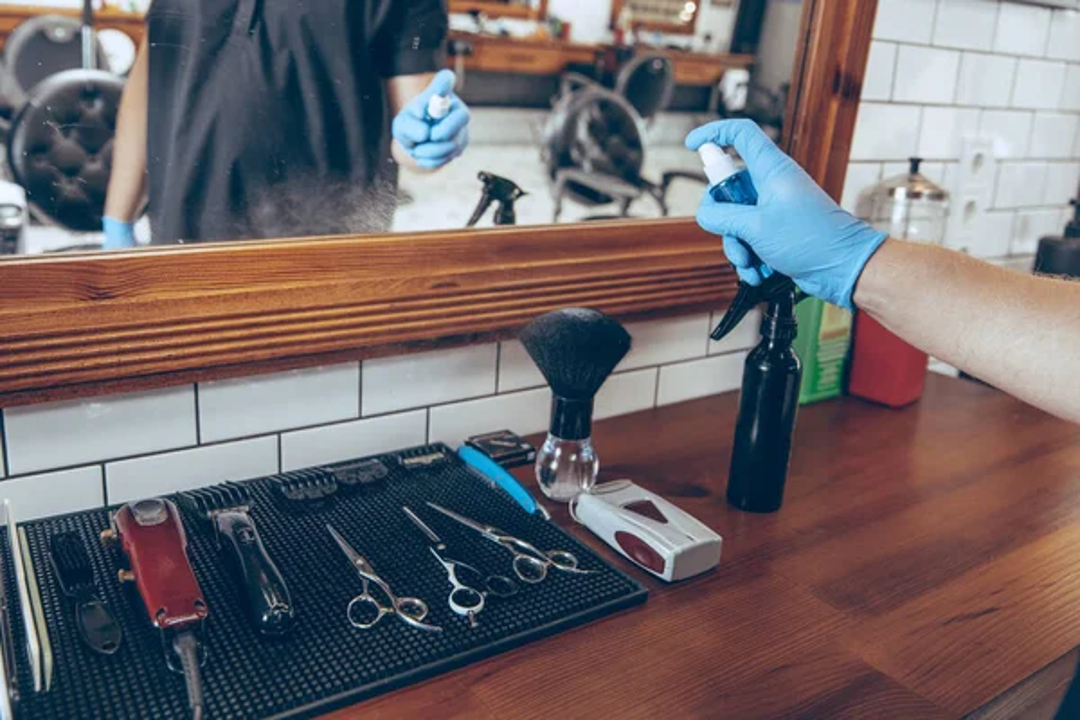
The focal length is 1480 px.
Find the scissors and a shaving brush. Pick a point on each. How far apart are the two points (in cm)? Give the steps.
Scissors: pixel (521, 551), depth ≈ 117.6 cm
Shaving brush: pixel (573, 391), depth ≈ 125.8 cm
Difference across the image ≈ 13.3 cm
Depth difference = 125.8 − 117.6 = 8.2 cm
Distance = √(difference across the image² + depth difference²) = √(13.3² + 8.2²) = 15.6 cm
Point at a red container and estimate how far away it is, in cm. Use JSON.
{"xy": [884, 366], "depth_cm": 162.9}
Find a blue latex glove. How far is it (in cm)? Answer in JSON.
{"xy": [785, 220], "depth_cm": 116.3}
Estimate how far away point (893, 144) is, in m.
1.75
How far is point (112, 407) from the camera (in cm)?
120.9
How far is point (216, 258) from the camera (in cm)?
120.3
